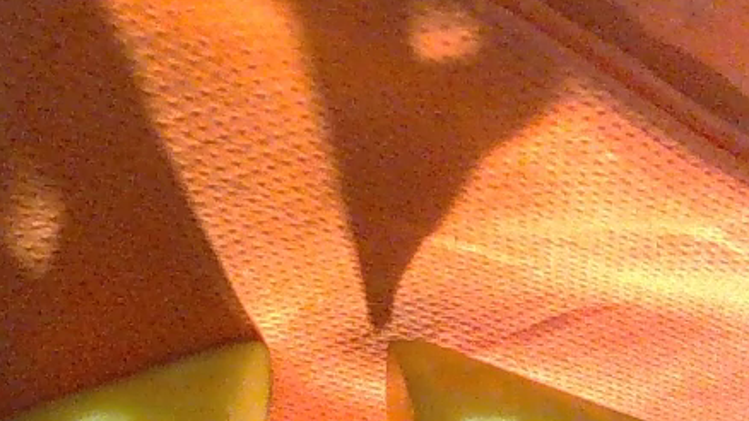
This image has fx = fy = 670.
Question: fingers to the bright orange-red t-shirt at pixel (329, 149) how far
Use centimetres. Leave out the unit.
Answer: 3.6

